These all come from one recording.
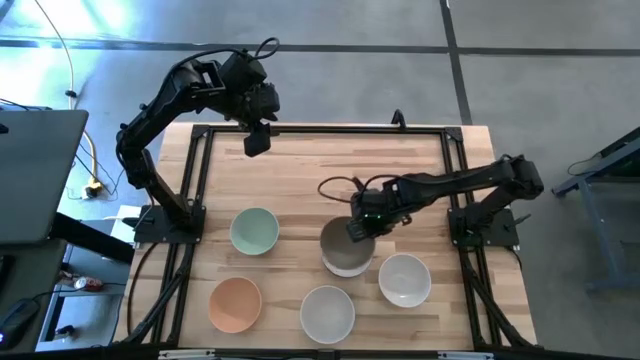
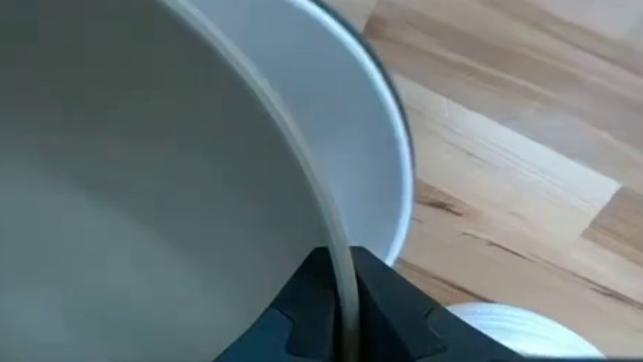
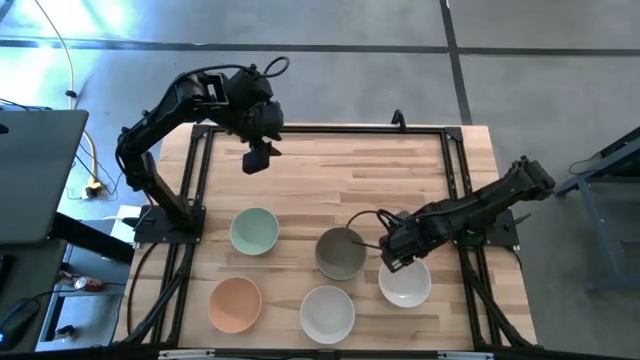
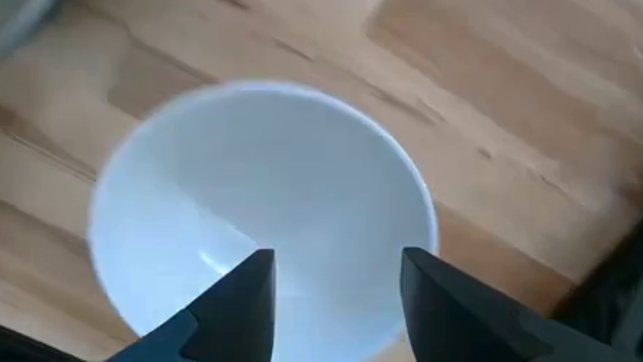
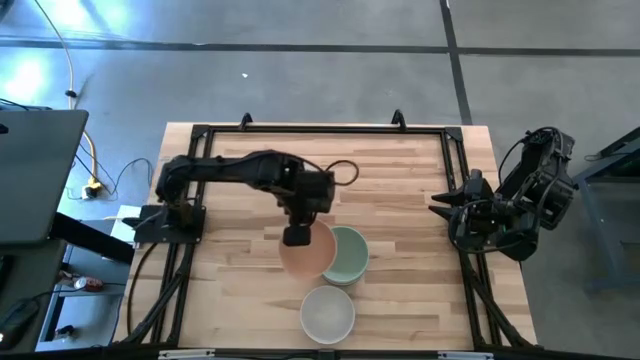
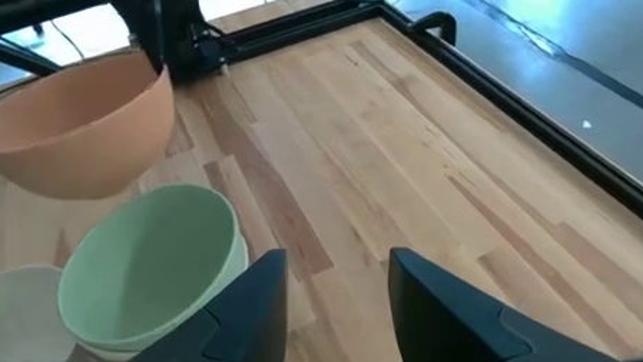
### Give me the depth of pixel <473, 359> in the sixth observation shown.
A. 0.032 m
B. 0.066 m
B. 0.066 m

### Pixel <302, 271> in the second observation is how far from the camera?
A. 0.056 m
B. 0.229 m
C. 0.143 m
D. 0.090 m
D. 0.090 m

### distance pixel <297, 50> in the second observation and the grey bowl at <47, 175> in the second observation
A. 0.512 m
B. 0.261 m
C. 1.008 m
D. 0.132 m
D. 0.132 m

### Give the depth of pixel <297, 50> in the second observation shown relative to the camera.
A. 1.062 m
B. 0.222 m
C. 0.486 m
B. 0.222 m

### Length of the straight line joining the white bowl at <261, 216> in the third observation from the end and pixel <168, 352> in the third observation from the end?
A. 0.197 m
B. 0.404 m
A. 0.197 m

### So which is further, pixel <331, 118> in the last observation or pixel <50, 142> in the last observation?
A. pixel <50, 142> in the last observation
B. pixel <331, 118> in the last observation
B. pixel <331, 118> in the last observation

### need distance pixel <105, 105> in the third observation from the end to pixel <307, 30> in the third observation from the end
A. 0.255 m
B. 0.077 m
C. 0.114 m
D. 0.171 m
C. 0.114 m

